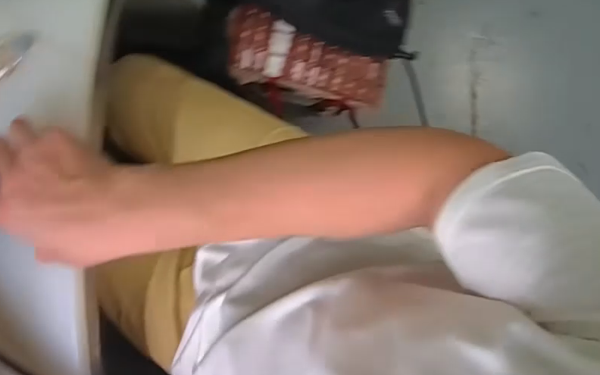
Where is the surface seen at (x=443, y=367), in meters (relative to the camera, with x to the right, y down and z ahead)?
(0.069, 0.090, 0.209)

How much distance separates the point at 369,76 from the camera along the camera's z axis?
24.01 inches

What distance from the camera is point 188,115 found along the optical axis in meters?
0.546

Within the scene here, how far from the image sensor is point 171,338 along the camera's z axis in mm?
522

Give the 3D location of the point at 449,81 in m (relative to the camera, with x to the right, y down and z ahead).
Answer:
(0.384, -0.274, 1.136)

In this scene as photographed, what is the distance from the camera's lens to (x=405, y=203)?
311 millimetres

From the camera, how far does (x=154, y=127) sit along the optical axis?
54.4 centimetres

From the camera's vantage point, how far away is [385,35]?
1.902 ft

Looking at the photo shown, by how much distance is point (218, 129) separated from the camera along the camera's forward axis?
54.8 cm

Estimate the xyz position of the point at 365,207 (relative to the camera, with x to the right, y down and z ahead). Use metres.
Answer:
(0.044, 0.013, 0.309)

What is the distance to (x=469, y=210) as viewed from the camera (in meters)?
0.272

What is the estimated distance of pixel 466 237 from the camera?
10.49 inches

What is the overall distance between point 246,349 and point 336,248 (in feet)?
0.422
